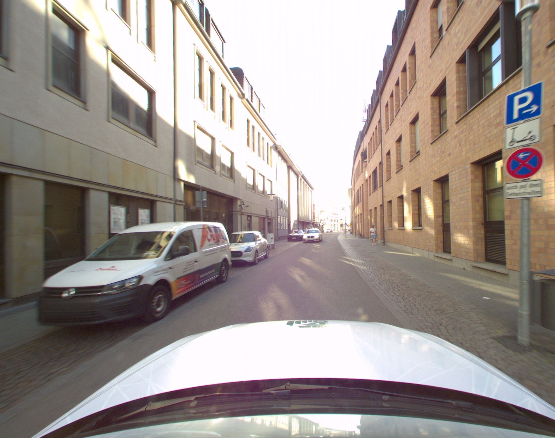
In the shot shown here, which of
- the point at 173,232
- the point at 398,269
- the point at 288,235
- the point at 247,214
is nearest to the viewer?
the point at 173,232

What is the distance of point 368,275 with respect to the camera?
7.52 m

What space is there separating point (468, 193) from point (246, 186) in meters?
16.6

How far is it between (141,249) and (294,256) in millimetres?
7810

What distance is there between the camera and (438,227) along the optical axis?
1045 centimetres

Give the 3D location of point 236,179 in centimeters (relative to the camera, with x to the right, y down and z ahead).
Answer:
(-294, -287, 1927)

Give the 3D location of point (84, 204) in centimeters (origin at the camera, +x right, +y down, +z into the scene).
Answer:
(-533, -40, 772)

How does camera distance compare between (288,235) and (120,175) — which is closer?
(120,175)

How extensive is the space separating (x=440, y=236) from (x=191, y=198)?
12.5 metres

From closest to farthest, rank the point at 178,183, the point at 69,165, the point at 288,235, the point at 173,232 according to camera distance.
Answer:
the point at 173,232 < the point at 69,165 < the point at 178,183 < the point at 288,235

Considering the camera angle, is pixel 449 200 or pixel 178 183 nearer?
pixel 449 200

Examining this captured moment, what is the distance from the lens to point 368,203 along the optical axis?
2861cm

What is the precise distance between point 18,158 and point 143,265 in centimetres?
401

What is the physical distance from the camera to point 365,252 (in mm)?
14650

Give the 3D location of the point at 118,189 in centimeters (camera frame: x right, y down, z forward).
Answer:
(-503, -93, 873)

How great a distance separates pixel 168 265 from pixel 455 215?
9.32 meters

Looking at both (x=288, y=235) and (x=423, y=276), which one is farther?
(x=288, y=235)

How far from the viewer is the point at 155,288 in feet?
14.9

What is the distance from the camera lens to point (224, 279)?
7592 mm

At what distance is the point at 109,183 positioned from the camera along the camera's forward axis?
8.44 meters

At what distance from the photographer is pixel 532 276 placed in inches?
203

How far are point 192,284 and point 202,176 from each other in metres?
9.55

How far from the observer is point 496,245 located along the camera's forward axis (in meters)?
6.97
